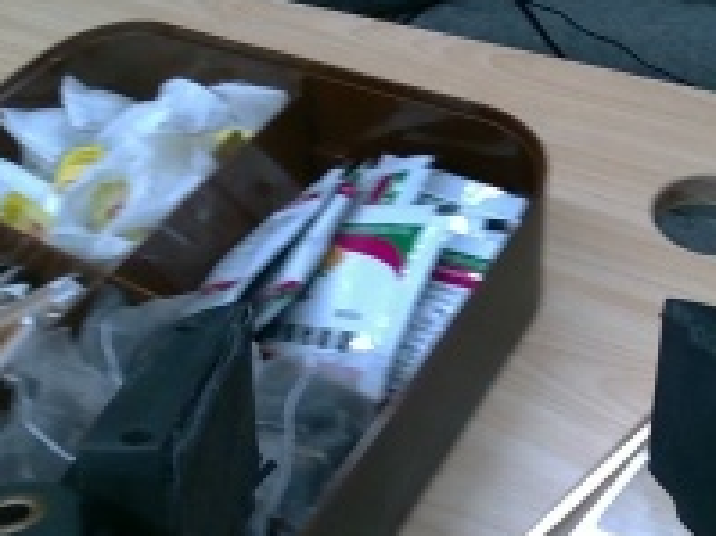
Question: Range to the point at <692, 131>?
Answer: Looks like 36.8 cm.

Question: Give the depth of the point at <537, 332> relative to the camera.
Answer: 30.1 cm or so.

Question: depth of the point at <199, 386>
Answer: Approximately 8.0 cm.

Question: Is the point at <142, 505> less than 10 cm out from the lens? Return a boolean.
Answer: True

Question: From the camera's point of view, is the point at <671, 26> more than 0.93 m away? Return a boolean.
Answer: True

